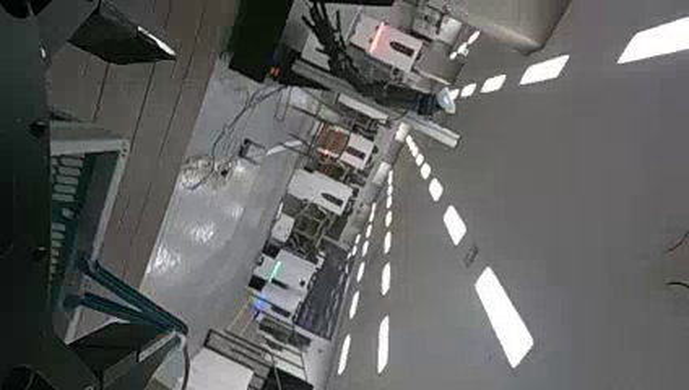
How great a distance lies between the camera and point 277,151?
14.696ft

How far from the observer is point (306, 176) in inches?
242.82

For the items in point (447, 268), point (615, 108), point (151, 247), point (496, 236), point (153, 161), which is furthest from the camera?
point (447, 268)

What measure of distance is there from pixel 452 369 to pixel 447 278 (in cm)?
127.5

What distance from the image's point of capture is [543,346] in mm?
2410

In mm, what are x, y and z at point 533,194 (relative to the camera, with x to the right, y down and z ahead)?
(1824, -48, 3428)

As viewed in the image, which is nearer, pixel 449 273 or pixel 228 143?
pixel 228 143

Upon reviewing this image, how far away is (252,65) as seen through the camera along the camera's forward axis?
209.9cm

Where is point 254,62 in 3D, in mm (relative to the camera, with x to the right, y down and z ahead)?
(-550, -815, 2093)

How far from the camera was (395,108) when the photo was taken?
2229 millimetres

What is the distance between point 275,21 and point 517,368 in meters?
2.840

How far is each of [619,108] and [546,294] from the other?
1624mm

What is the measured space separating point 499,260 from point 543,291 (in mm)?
831

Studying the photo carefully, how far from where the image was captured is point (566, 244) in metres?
2.684

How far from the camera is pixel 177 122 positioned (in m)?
0.637

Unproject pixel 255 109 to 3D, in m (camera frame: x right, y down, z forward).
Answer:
(-0.816, -0.805, 3.164)

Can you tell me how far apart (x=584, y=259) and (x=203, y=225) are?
310.1 centimetres

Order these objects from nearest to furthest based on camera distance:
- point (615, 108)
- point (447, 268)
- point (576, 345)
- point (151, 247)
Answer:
point (151, 247), point (576, 345), point (615, 108), point (447, 268)

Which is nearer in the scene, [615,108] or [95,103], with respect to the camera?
[95,103]

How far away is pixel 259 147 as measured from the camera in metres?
3.318

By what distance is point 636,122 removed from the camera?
2.575m

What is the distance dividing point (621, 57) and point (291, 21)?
293.2 centimetres
